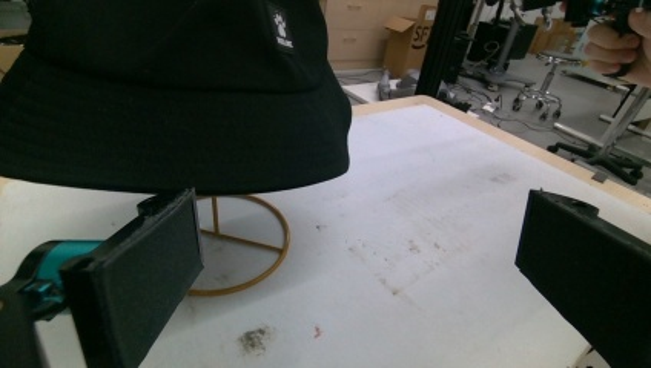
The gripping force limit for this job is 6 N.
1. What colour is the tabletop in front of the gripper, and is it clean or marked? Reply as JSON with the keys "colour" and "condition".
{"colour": "white", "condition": "marked"}
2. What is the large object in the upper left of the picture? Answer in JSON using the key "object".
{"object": "black bucket hat"}
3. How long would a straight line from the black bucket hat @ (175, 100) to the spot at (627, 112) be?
About 274.8 centimeters
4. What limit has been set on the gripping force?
6 N
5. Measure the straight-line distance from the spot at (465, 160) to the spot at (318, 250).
About 36.9 centimeters
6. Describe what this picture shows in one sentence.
A black bucket hat sits on a gold-coloured stand on a smudged white tabletop, between the dark jaws of a gripper, with a cluttered workspace behind.
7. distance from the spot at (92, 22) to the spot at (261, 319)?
About 25.3 centimeters
